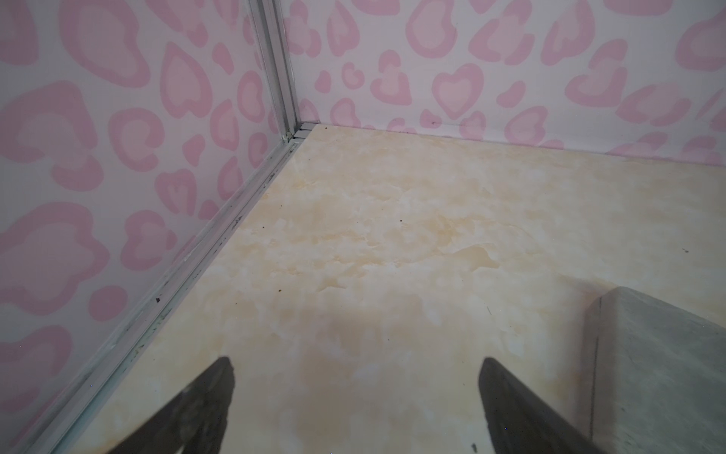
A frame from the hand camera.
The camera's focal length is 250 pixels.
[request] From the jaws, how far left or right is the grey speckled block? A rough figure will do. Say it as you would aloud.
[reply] One hundred ninety-one millimetres to the right.
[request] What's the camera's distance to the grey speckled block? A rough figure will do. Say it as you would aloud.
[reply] One hundred sixty millimetres.
